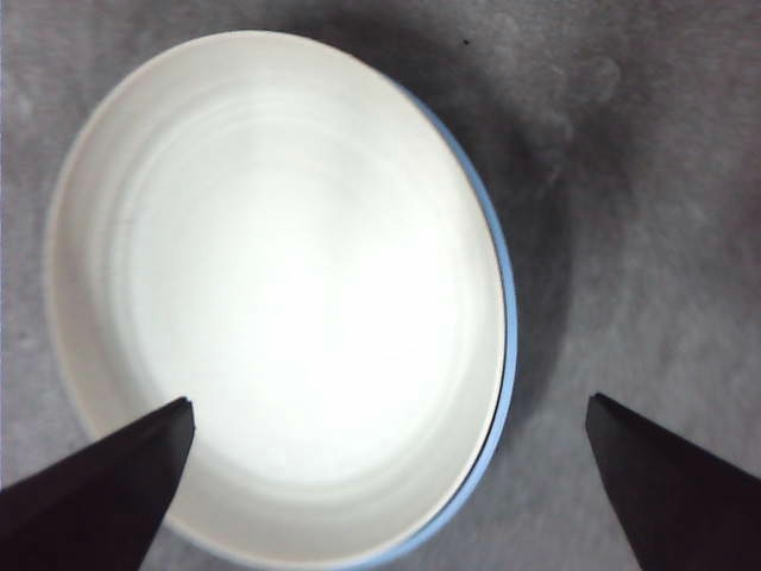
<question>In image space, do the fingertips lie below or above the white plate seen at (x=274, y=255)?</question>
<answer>Below.</answer>
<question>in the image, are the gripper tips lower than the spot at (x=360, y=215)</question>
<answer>Yes.</answer>
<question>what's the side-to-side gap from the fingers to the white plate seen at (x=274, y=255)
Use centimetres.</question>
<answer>Left 5.1 cm.</answer>
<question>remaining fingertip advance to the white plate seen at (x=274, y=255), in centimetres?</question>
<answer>Roughly 11.7 cm.</answer>
